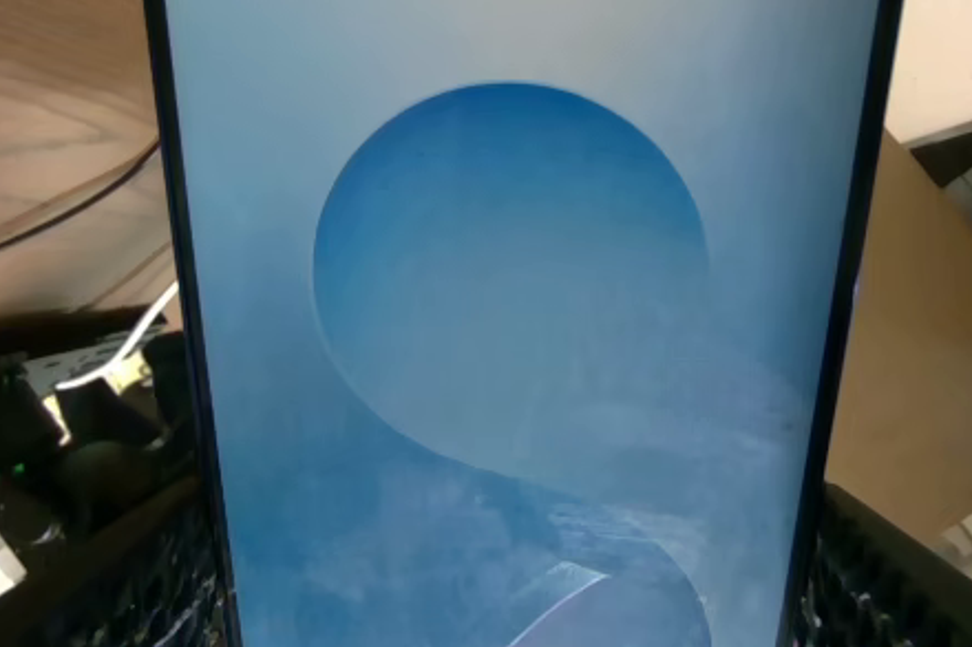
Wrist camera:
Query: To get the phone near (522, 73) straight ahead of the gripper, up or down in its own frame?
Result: It's up.
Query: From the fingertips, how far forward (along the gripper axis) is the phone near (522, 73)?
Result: About 0.006 m along the axis.
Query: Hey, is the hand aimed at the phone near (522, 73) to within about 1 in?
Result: nope
